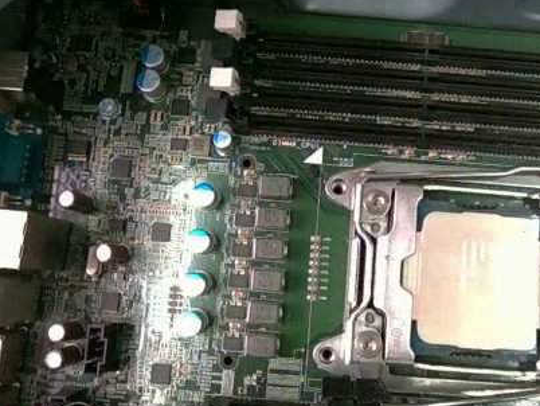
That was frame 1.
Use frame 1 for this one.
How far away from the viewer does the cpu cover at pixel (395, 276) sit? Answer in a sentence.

The camera sees the cpu cover at pixel (395, 276) at a depth of 169 millimetres.

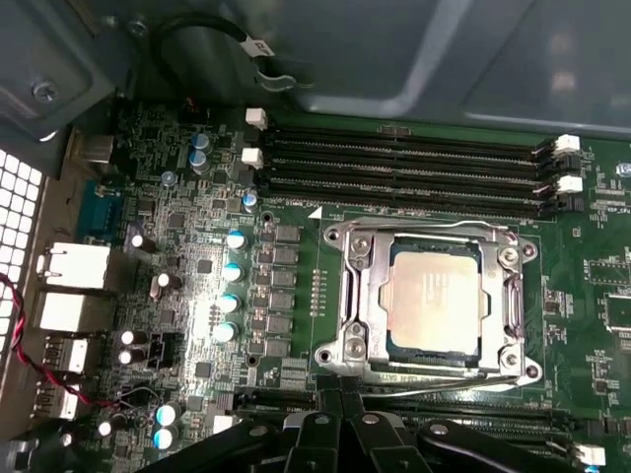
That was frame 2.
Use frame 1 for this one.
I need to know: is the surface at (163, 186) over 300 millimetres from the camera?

No

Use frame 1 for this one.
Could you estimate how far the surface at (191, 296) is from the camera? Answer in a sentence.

The surface at (191, 296) appears at a camera distance of 173 millimetres.

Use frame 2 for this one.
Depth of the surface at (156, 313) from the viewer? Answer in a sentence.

Along the camera's viewing axis, the surface at (156, 313) is 177 millimetres out.

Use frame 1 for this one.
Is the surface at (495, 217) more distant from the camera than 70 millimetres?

Yes

